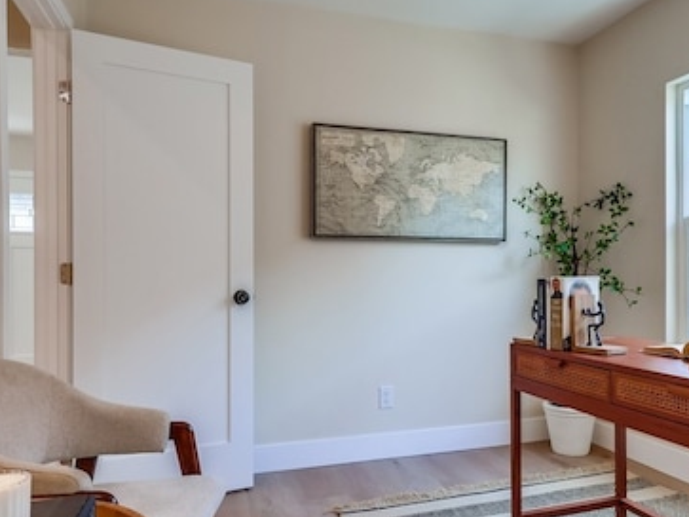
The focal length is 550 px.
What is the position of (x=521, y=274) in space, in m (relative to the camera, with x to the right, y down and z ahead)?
(1.09, 0.10, 3.30)

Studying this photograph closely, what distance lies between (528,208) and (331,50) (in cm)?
146

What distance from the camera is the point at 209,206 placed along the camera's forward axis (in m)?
2.69

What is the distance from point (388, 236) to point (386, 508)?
1415 millimetres

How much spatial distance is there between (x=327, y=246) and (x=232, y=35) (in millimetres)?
1171

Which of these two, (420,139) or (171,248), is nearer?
(171,248)

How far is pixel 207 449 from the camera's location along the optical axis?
2.60 meters

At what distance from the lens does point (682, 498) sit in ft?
7.53

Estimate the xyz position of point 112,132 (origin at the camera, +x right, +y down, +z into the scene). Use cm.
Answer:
(-99, -54, 258)

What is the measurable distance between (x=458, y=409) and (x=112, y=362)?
186 cm

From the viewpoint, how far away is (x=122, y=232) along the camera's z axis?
8.44 feet

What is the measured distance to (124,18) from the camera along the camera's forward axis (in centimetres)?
287

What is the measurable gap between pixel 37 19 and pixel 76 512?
2189mm

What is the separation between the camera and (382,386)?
3069mm

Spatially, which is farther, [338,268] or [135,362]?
[338,268]

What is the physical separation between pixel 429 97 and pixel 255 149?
3.41 feet

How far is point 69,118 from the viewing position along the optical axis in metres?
2.53

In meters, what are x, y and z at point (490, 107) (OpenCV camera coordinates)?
(0.89, -0.90, 3.31)

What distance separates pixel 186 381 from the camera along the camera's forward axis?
2615mm

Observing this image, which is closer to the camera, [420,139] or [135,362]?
[135,362]

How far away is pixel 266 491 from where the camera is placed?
2640 millimetres
